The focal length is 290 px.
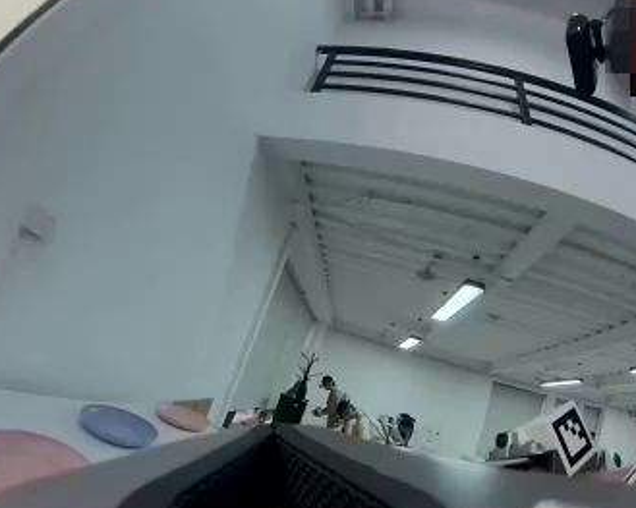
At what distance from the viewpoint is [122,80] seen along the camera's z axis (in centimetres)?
76.2

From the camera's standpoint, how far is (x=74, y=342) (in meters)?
0.76

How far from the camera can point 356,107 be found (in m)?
1.75

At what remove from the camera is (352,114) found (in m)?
1.72

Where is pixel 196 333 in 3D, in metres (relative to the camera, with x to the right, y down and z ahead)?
(-0.697, 0.451, 1.538)

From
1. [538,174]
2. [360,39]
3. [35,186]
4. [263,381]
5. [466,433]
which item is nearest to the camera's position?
[35,186]

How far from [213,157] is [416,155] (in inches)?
41.67

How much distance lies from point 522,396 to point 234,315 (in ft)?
23.05

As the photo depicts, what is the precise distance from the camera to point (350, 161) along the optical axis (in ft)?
5.69

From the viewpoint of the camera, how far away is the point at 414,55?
2164mm

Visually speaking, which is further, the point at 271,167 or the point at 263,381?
the point at 263,381

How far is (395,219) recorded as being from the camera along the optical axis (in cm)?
257.7

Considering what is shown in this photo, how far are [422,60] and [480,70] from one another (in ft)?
1.52

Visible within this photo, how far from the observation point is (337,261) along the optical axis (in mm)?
3804

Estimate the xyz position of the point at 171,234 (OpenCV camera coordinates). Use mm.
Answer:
(-642, -95, 1188)

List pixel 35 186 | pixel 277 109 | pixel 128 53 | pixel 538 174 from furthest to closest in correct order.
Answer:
pixel 277 109
pixel 538 174
pixel 128 53
pixel 35 186

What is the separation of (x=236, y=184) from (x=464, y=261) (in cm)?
226.2

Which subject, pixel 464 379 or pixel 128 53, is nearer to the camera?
pixel 128 53

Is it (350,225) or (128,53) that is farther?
(350,225)

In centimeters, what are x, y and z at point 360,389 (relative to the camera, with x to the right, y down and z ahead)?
(90.8, 272.0, 553.4)

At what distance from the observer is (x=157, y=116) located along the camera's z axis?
37.71 inches

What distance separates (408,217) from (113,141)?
7.239 feet

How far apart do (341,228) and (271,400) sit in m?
3.20
